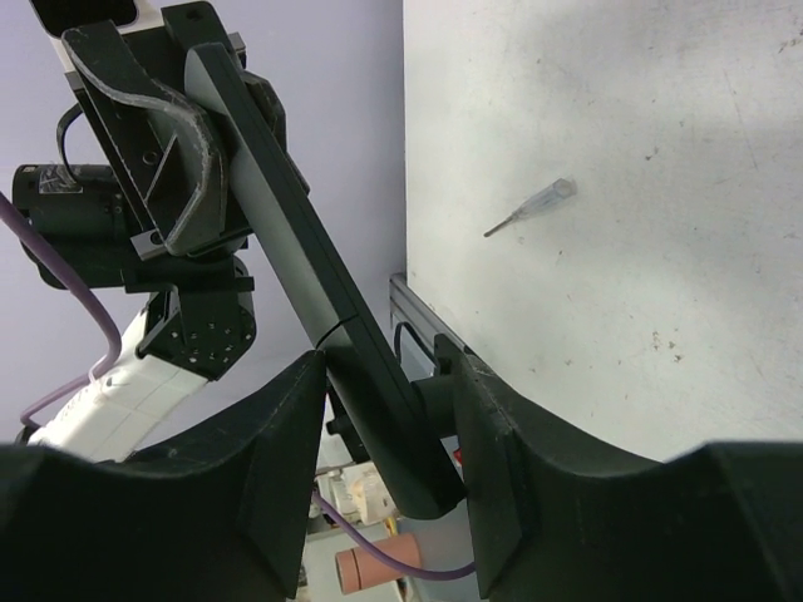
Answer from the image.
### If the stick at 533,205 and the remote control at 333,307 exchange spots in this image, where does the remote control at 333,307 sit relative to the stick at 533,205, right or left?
right

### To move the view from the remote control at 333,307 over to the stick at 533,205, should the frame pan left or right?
right

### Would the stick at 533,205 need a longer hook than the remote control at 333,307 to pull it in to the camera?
yes

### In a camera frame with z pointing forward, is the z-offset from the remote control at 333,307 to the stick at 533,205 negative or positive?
positive

